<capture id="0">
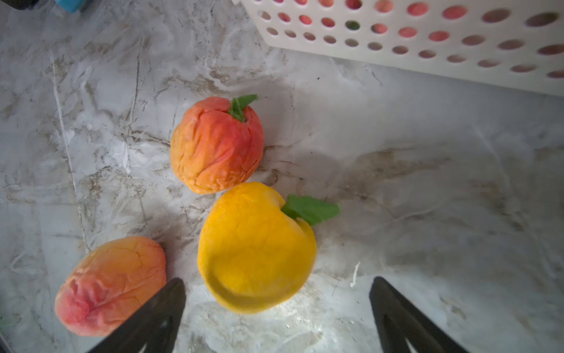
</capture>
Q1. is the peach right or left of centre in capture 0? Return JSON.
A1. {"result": "left"}

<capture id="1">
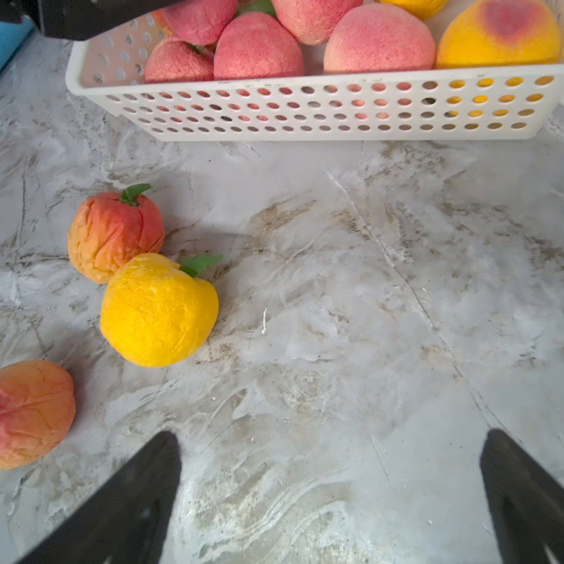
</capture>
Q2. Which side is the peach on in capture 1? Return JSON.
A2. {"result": "left"}

